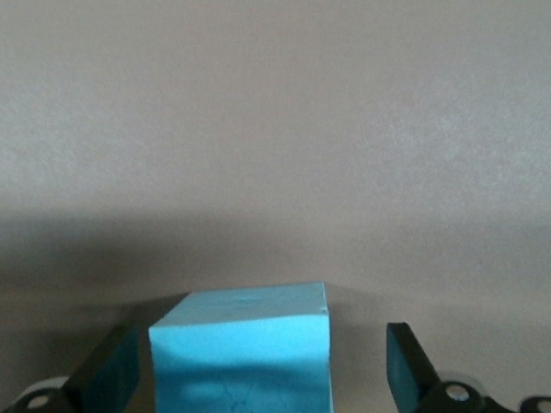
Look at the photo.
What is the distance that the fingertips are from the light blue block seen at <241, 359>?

Around 1.2 in

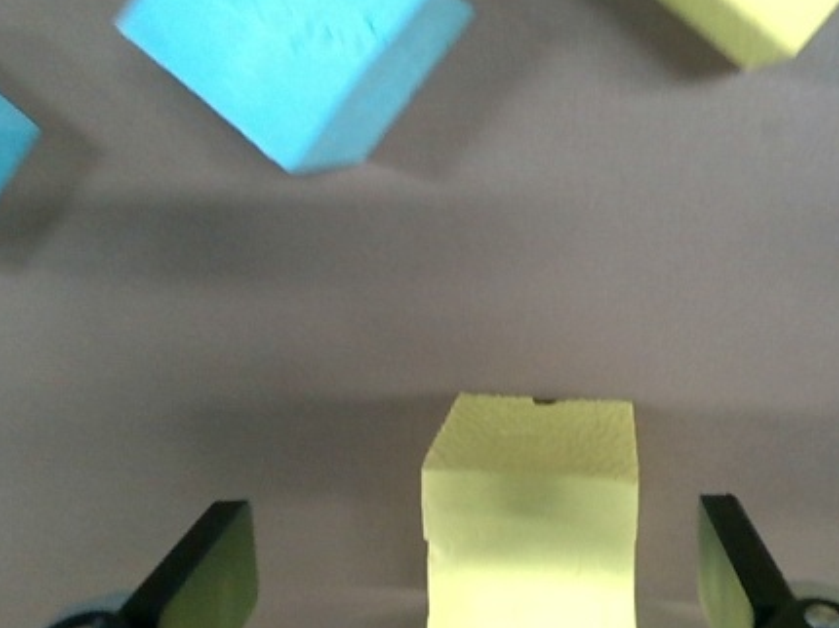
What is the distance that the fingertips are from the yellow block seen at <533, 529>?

Around 1.7 in

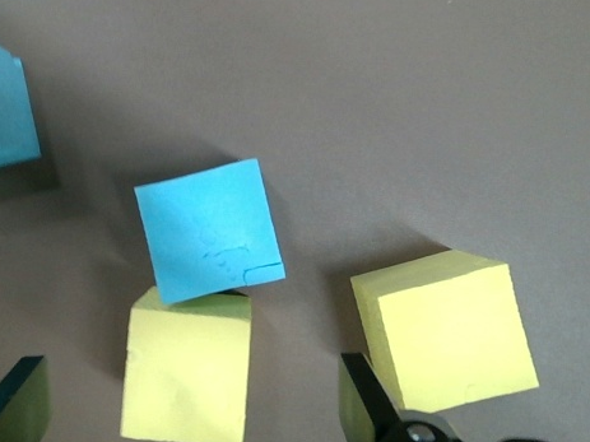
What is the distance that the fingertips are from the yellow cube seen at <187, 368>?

Around 3.1 in

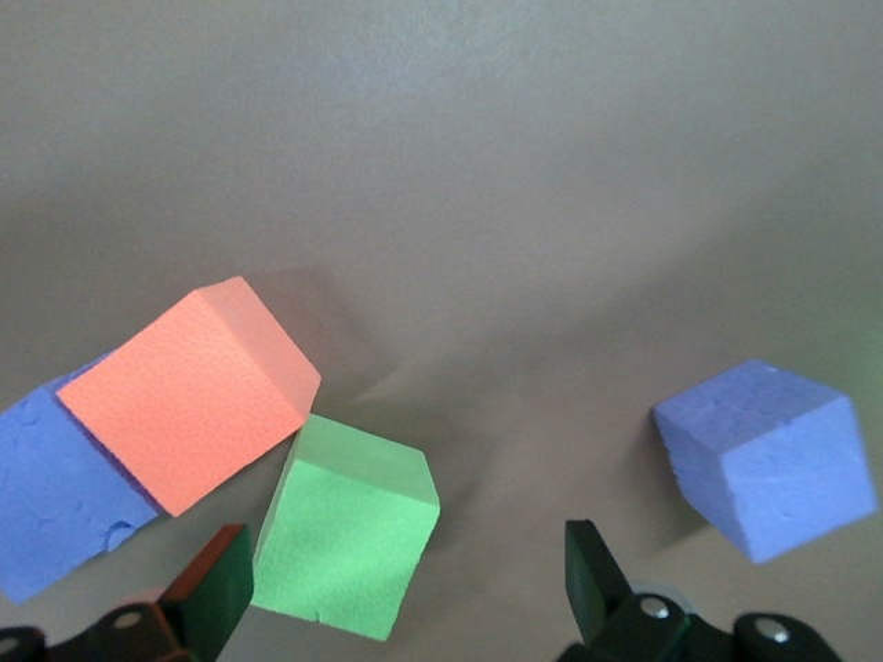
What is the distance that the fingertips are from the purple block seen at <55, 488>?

Around 5.0 in

